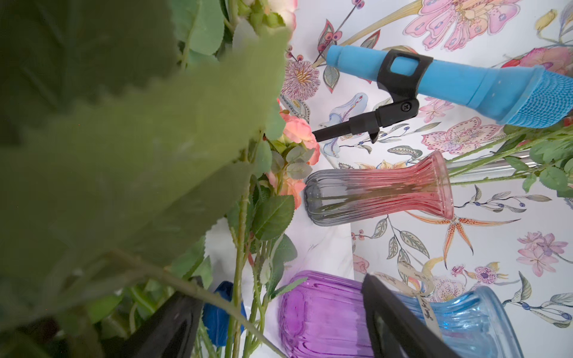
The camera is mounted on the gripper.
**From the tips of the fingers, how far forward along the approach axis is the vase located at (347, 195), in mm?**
around 228 mm

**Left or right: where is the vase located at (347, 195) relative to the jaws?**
right

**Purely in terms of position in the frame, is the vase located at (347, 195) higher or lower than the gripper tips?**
higher

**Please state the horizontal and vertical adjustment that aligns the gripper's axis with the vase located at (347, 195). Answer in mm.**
right: 108 mm and down: 97 mm

